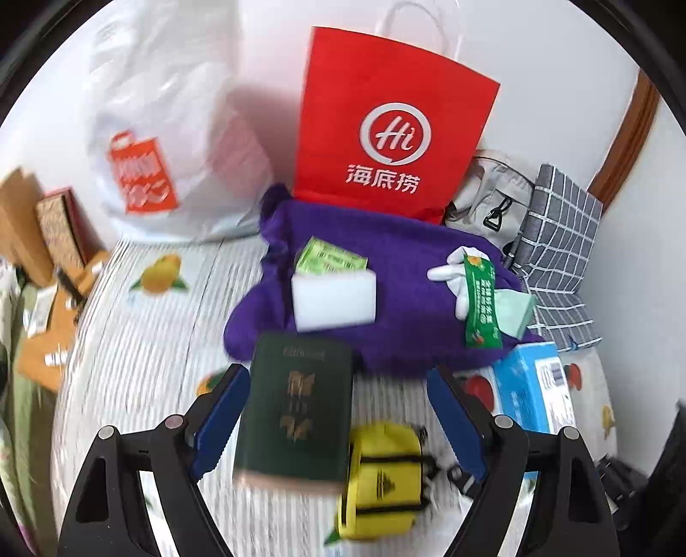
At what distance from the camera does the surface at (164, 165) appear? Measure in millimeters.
about 185mm

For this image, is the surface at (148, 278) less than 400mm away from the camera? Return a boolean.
true

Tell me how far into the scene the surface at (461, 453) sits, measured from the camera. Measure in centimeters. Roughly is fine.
about 7cm

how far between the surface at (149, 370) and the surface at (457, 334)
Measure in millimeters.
about 352mm

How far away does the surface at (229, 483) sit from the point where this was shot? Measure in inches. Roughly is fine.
about 7in

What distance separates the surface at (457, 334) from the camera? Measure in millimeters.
about 300mm

